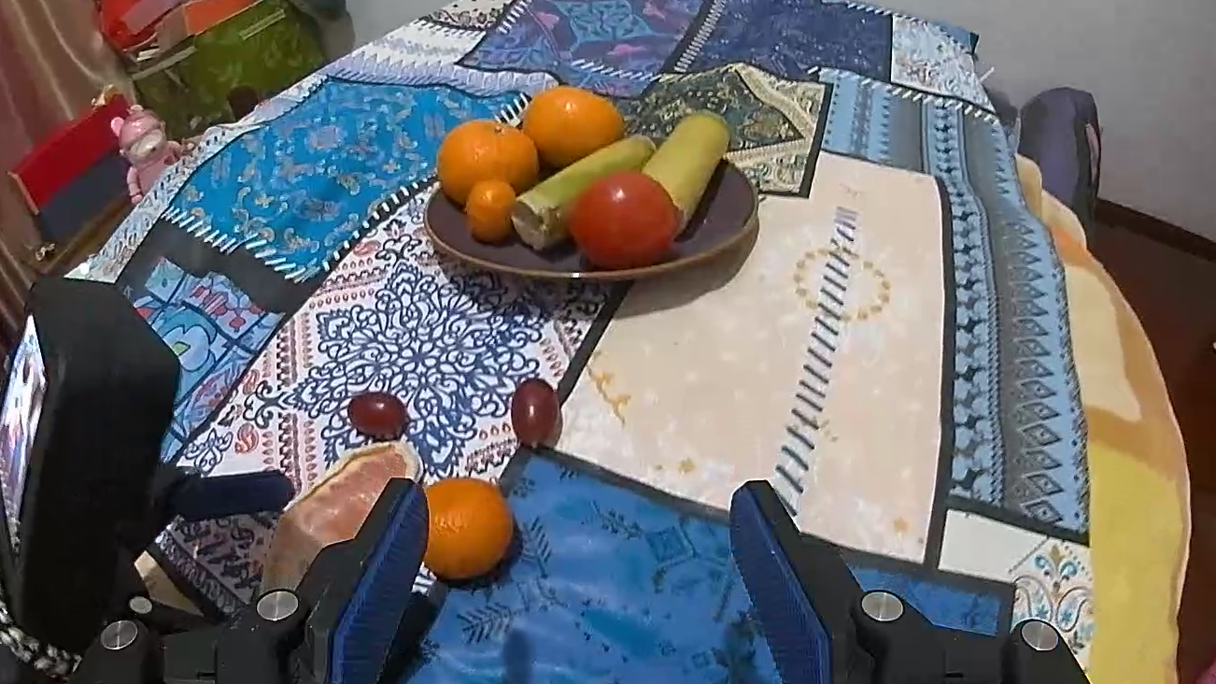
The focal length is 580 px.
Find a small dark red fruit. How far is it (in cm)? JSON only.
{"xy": [532, 408], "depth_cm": 23.1}
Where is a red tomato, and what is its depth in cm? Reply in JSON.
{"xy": [626, 219], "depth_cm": 25.8}
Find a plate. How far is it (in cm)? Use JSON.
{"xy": [724, 219], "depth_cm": 31.2}
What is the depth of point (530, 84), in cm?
47.9
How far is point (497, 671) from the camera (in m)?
0.173
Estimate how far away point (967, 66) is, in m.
0.421
